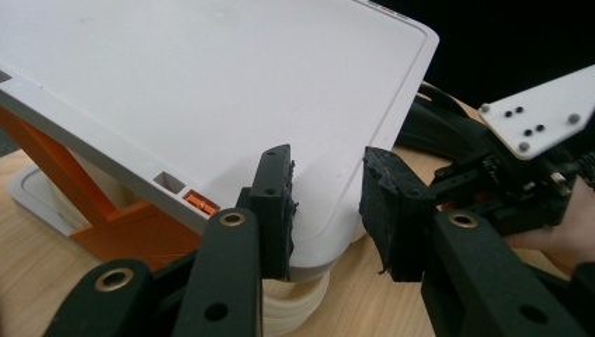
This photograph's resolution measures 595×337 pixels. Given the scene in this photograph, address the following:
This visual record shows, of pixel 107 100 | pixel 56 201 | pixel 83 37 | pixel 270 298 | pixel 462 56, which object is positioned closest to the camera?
pixel 107 100

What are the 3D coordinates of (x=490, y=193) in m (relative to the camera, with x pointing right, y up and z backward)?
(0.161, -0.020, -0.252)

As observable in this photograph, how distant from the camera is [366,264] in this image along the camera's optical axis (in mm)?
291

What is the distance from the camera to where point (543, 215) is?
0.686 feet

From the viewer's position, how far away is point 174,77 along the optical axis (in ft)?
0.46

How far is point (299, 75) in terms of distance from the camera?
16.5 centimetres

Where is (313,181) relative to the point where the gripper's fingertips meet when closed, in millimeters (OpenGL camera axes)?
(-4, -3, -6)

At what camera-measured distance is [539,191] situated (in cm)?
21.7

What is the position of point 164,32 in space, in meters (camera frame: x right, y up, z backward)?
(-0.071, 0.073, -0.162)

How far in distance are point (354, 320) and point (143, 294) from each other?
0.24m

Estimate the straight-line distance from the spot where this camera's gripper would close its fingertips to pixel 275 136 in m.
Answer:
0.03

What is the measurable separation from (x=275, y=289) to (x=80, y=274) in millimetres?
155

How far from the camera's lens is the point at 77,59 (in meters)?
0.14

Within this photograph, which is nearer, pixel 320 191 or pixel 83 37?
pixel 320 191

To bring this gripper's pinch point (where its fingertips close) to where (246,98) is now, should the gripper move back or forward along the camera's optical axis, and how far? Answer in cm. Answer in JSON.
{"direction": "forward", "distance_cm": 3.2}

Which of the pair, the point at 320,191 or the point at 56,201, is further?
the point at 56,201

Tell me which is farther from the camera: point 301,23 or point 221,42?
point 301,23

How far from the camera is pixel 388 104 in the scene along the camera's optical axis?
0.16 meters

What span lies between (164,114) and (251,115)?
0.04 metres

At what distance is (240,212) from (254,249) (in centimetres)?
1.4

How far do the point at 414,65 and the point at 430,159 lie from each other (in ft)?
0.79

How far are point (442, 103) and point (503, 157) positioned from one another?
25.1 cm

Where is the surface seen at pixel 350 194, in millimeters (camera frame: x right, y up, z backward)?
(18, -9, -106)

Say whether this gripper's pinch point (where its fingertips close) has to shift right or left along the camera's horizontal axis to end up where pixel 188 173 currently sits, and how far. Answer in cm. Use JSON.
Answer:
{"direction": "left", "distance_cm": 4.9}

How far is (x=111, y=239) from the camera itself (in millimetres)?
174

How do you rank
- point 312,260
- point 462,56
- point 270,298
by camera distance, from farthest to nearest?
point 462,56, point 270,298, point 312,260

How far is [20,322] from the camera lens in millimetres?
206
